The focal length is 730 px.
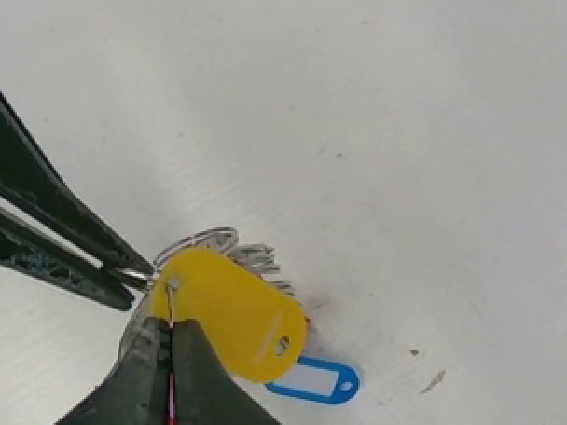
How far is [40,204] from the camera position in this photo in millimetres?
139

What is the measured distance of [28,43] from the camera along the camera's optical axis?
0.440 metres

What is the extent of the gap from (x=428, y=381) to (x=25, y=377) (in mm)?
208

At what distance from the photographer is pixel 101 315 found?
1.247ft

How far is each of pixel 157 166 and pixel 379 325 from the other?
14.8 centimetres

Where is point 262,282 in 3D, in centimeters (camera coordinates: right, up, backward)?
(-0.5, -1.6, -16.5)

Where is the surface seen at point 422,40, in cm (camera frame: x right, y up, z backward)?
(7.5, 9.4, -41.7)

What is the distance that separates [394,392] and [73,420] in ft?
0.941

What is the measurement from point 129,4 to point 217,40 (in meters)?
0.063

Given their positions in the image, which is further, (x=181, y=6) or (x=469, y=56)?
(x=181, y=6)

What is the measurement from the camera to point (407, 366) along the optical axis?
36.1 cm

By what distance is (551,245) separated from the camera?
1.230ft

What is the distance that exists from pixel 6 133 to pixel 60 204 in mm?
20

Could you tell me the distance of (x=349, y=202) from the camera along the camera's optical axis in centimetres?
39.0

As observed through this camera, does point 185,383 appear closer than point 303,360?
Yes

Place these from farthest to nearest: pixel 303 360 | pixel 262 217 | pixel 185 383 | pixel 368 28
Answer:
pixel 368 28 → pixel 262 217 → pixel 303 360 → pixel 185 383

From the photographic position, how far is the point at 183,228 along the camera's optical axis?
0.392 metres

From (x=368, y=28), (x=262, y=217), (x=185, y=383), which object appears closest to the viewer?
(x=185, y=383)

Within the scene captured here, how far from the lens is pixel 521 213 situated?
0.381 meters

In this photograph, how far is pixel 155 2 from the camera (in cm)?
44.0

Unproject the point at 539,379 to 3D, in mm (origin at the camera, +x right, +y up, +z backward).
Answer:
(119, -78, -355)

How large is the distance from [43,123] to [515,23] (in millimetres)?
270
